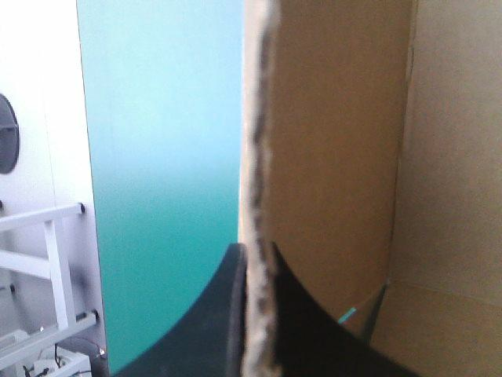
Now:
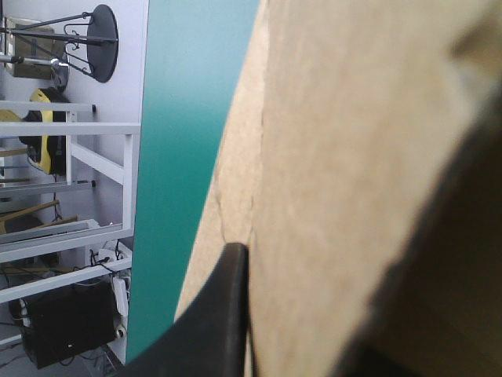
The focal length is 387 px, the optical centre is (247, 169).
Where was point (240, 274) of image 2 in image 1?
on the gripper
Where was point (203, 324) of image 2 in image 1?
on the gripper
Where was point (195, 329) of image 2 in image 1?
on the gripper
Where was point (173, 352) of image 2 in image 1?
on the gripper
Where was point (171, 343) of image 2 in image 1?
on the gripper
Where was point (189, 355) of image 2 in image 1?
on the gripper
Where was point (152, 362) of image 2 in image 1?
on the gripper
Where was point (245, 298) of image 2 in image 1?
on the gripper
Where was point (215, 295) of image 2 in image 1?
on the gripper
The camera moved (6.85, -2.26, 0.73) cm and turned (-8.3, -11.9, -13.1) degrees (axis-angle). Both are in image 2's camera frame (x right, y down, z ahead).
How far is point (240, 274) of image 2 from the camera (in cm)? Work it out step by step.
In image 1: it moves with the camera, so can't triangulate
Depth by eye ~ 9.5 cm
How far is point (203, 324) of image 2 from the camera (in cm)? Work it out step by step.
In image 1: it moves with the camera, so can't triangulate
Depth by eye ~ 7.5 cm
